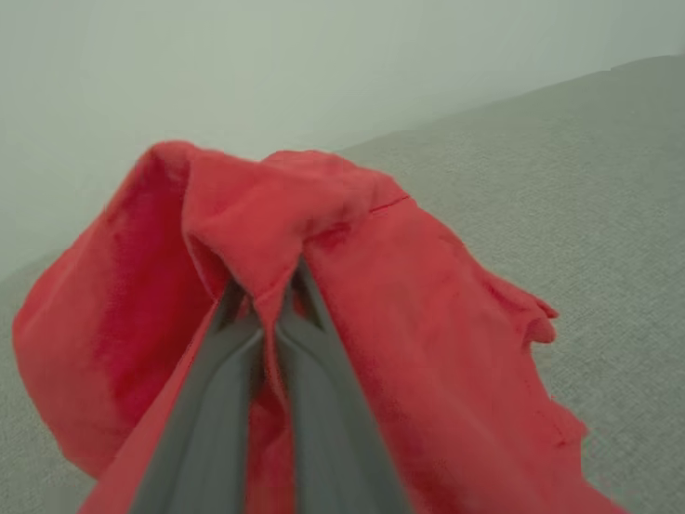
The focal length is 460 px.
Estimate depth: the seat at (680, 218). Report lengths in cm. 32.6 cm
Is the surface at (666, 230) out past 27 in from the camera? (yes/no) No
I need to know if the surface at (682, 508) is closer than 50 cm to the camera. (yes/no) Yes
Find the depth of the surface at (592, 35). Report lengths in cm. 96.5 cm
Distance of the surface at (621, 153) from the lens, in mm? 384 mm
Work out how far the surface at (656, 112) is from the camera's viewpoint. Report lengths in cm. 43.6 cm
